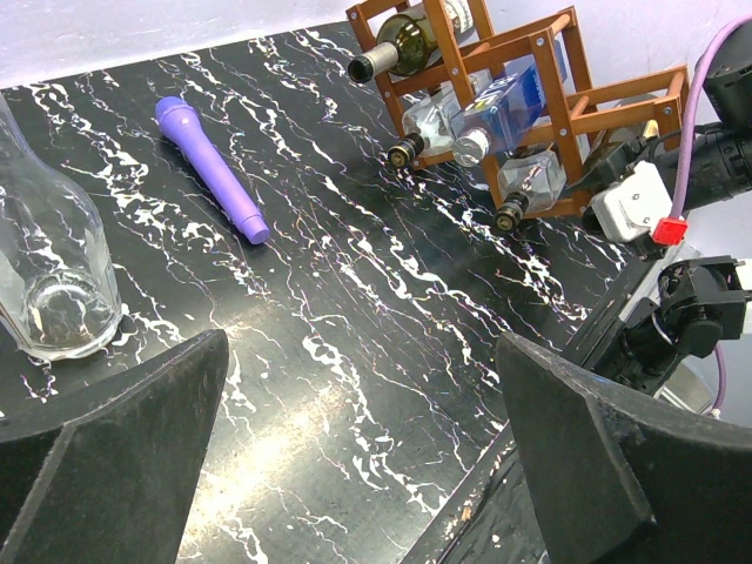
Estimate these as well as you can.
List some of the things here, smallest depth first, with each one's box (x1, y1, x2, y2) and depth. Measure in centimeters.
- clear glass bottle: [0, 95, 122, 361], 33.4 cm
- blue glass bottle: [451, 41, 568, 167], 49.6 cm
- purple microphone: [156, 96, 270, 244], 55.5 cm
- green wine bottle: [348, 0, 472, 83], 55.6 cm
- wooden wine rack: [347, 0, 689, 216], 55.7 cm
- clear glass bottle: [496, 149, 566, 231], 57.3 cm
- clear glass bottle: [388, 70, 492, 168], 59.3 cm

